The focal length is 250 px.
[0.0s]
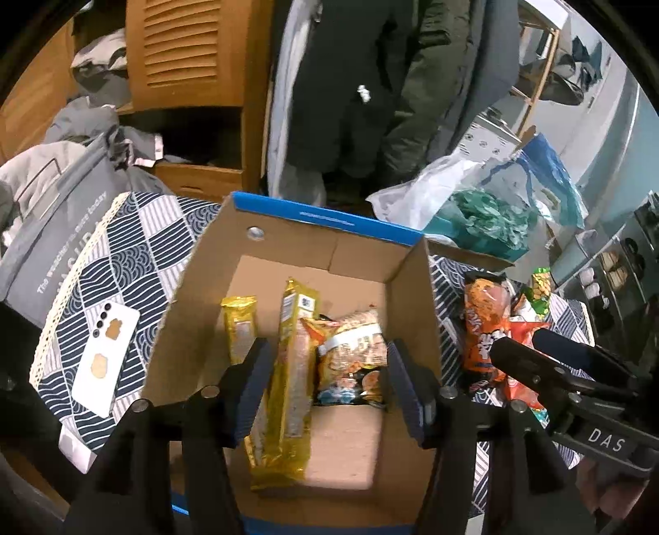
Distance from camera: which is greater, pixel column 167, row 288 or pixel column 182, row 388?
pixel column 167, row 288
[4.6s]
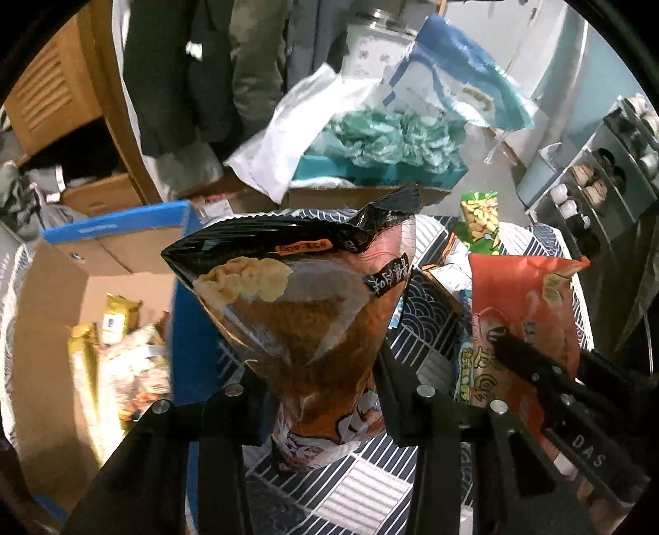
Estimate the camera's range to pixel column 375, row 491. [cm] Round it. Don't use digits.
eighteen centimetres
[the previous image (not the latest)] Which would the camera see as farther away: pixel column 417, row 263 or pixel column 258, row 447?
pixel column 417, row 263
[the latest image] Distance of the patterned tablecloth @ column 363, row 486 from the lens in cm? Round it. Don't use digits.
eighteen centimetres
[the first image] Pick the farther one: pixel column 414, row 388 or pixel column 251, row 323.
pixel column 251, row 323
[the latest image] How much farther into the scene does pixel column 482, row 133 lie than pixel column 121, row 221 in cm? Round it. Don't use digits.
sixteen centimetres
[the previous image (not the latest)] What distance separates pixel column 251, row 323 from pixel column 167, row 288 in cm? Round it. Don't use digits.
fifteen centimetres
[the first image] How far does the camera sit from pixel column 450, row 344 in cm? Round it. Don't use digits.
thirty-one centimetres
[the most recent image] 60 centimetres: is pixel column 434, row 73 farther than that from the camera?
no
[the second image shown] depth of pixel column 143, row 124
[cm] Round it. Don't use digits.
thirty centimetres
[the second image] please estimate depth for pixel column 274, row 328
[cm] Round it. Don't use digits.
seven centimetres
